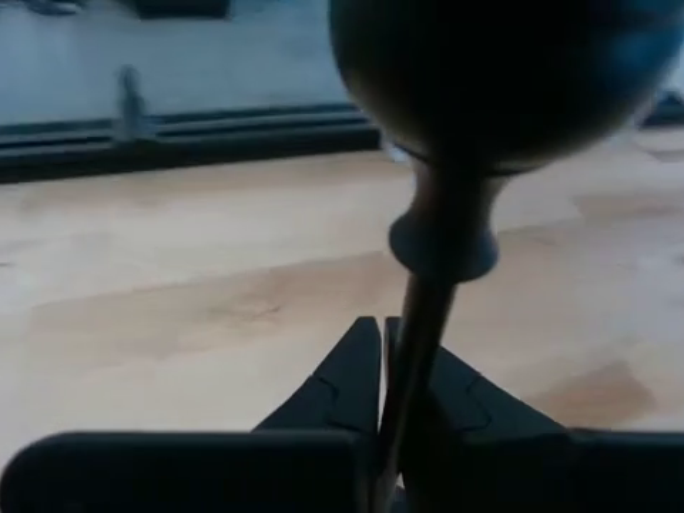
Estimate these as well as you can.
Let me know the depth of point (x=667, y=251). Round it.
About 32 centimetres.
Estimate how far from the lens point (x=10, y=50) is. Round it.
About 187 centimetres.
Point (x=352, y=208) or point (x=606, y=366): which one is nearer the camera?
Point (x=606, y=366).
